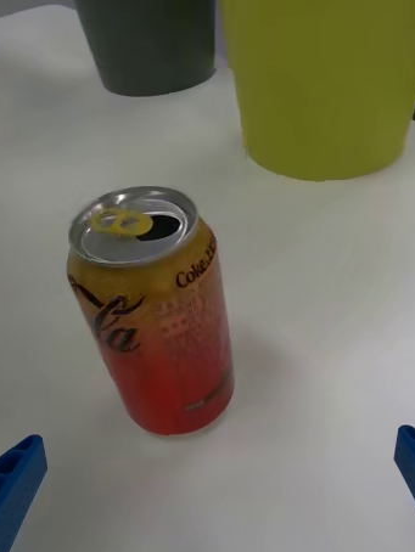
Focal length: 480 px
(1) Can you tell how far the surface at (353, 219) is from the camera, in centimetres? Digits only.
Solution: 39.4
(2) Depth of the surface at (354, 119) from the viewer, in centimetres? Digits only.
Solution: 39.9
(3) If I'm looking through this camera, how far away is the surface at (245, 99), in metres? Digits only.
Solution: 0.446
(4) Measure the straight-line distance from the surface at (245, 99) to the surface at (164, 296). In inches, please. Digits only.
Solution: 12.3
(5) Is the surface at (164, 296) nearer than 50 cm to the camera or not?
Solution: Yes.
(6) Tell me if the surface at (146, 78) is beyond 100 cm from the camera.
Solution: No.
